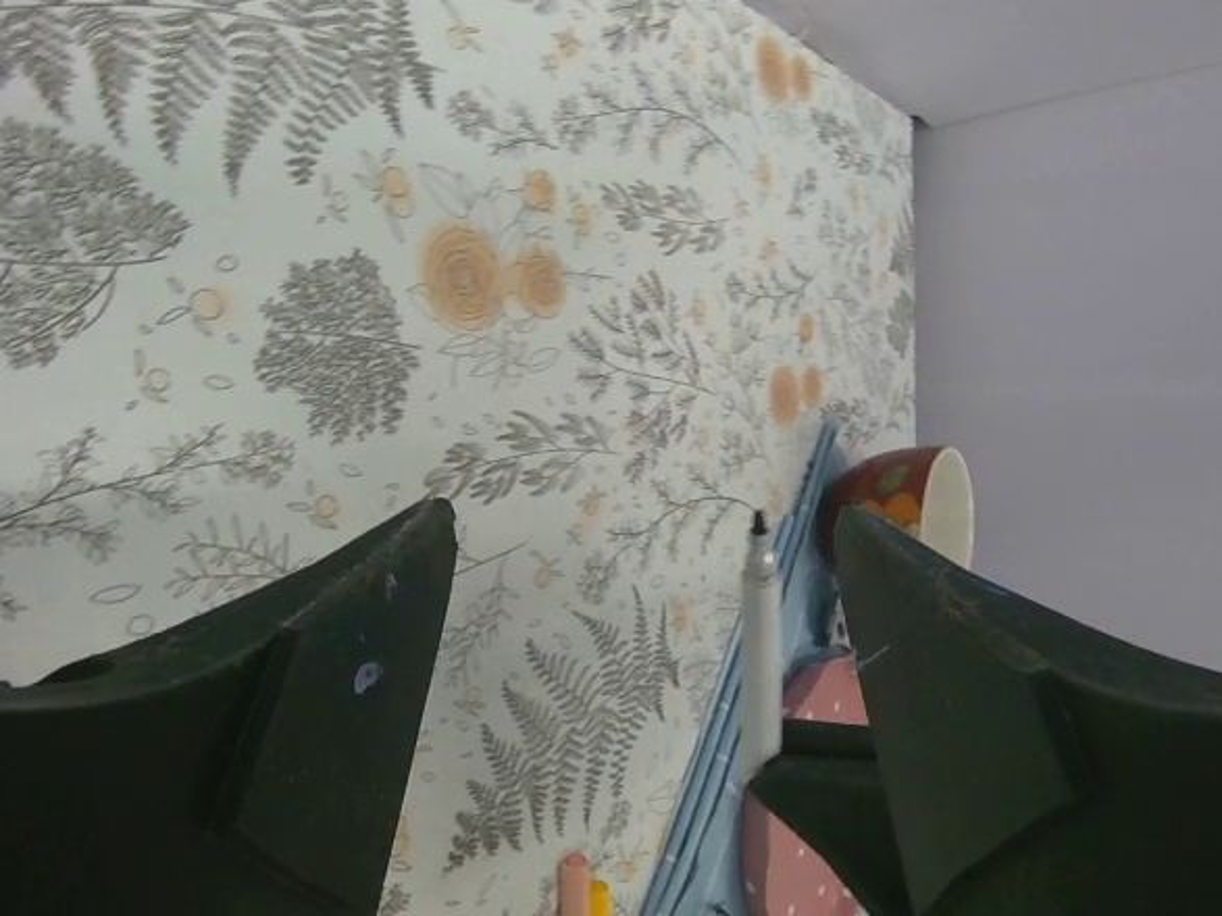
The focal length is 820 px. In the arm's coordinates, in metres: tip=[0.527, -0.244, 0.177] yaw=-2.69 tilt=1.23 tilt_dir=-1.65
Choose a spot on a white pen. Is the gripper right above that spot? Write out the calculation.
White pen: at (760, 594)
Going straight down, the gripper lands at: (218, 506)
Offset right in the image ≈ 0.044 m
Offset up in the image ≈ -0.017 m
Image right, in the arm's axes = (cos(yaw), sin(yaw)) = (cos(-2.69), sin(-2.69)) = (-0.900, -0.436)
Image up, in the arm's axes = (-sin(yaw), cos(yaw)) = (0.436, -0.900)
Move = offset right × image right + offset up × image up = 0.044 × (-0.900, -0.436) + (-0.017) × (0.436, -0.900) = (-0.047, -0.004) m
Target = tip + move = (0.527, -0.244) + (-0.047, -0.004) = (0.480, -0.248) m
Distance to move = √((-0.047)² + (-0.004)²) = 0.047 m
Lined up (within 0.02 m)? 0.047 ≥ 0.02, so no
